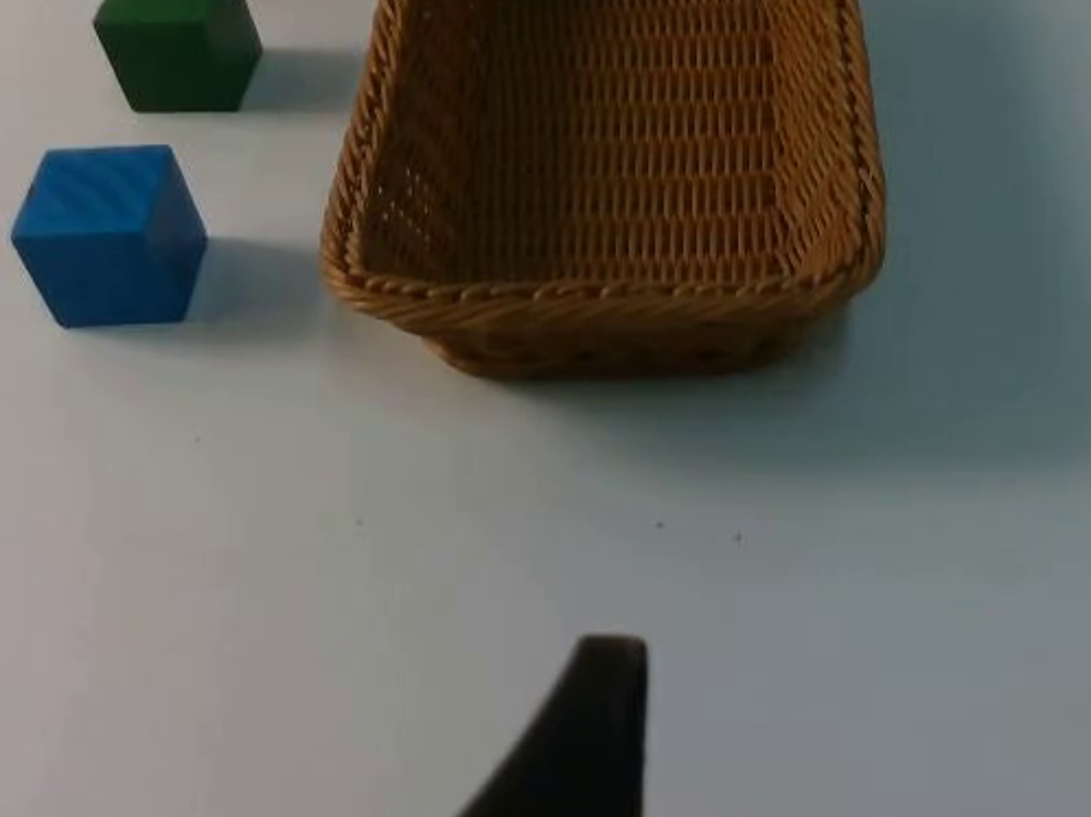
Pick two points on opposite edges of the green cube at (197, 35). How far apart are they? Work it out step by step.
Physical span ≈ 7.1 cm
Edges: (99, 35), (257, 35)
Span in pixels = 257 − 99 = 158 px
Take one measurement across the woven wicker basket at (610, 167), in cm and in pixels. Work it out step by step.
Physical span ≈ 19.7 cm
Edges: (354, 116), (871, 103)
Span in pixels = √((871 − 354)² + (116 − 103)²) = 517 px
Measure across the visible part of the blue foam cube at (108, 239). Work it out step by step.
Physical span ≈ 6.8 cm
Edges: (105, 150), (111, 325)
Span in pixels = √((111 − 105)² + (325 − 150)²) = 175 px
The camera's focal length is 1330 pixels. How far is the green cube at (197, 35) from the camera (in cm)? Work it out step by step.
Distance from the camera = focal length × physical span ÷ span in pixels = 1330 × 7.1 ÷ 158 = 59.8 cm
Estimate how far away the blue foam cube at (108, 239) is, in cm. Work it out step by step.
Distance from the camera = focal length × physical span ÷ span in pixels = 1330 × 6.8 ÷ 175 = 51.7 cm
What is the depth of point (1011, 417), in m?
0.491
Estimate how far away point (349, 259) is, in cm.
46.1
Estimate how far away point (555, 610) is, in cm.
44.3
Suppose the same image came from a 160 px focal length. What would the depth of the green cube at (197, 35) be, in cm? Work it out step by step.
Distance from the camera = focal length × physical span ÷ span in pixels = 160 × 7.1 ÷ 158 = 7.2 cm
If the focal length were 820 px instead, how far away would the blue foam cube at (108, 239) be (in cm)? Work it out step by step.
Distance from the camera = focal length × physical span ÷ span in pixels = 820 × 6.8 ÷ 175 = 31.9 cm
